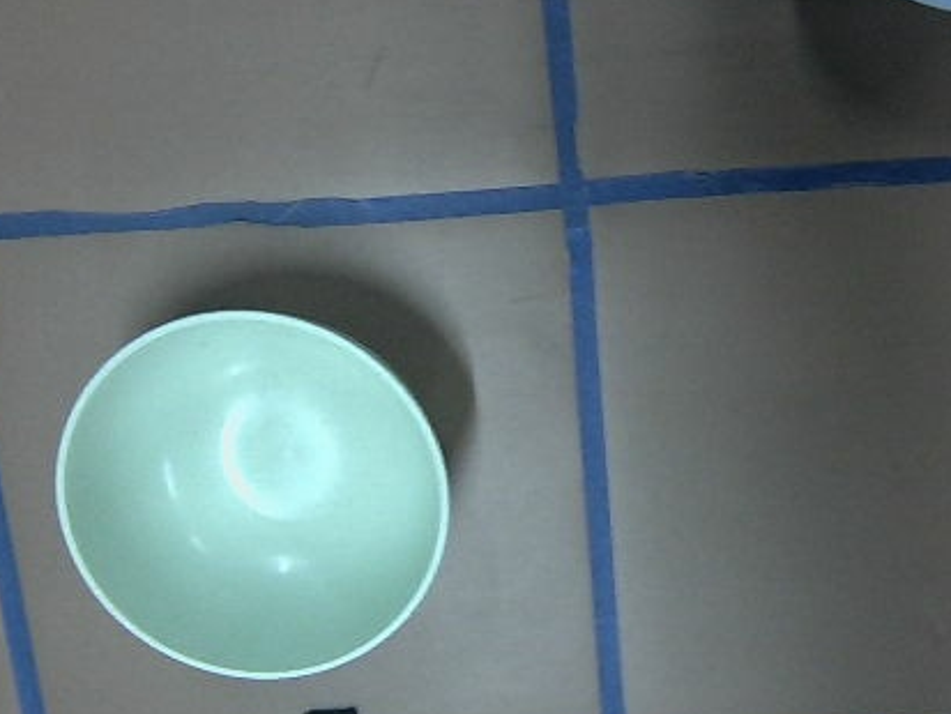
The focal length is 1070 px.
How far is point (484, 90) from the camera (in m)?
0.404
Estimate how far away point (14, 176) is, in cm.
40.4
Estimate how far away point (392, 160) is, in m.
0.408
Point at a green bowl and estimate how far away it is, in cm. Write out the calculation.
Location: (252, 482)
Endpoints: (252, 312), (252, 675)
Span in the image = 675 - 312 = 363 px
True span ≈ 13.3 cm
Distance = focal length × true span / span in the image = 1070 × 13.3 / 363 = 39.2 cm
